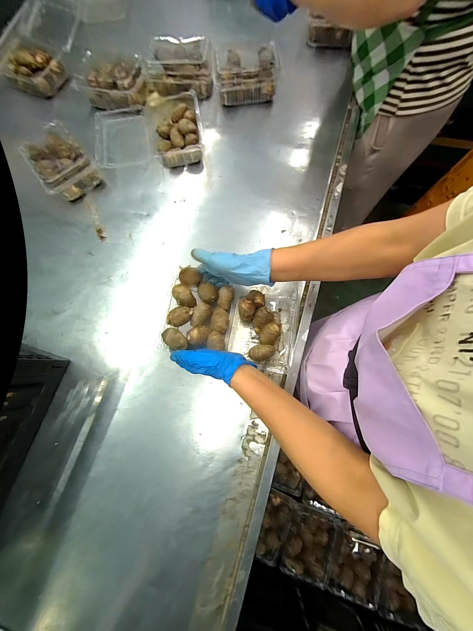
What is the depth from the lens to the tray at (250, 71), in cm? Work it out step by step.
Edge pixels: (242, 43), (242, 106)
Real size across the view ≈ 16.6 cm
Size in the image = 106 − 43 = 63 px
Focal length ≈ 230 px
Depth = focal length × real size / size in the image = 230 × 16.6 / 63 = 60.6 cm
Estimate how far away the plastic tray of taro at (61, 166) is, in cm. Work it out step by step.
Edge pixels: (45, 126), (96, 188)
Real size across the view ≈ 20.3 cm
Size in the image = √((96 − 45)² + (188 − 126)²) = 80 px
Depth = focal length × real size / size in the image = 230 × 20.3 / 80 = 58.4 cm
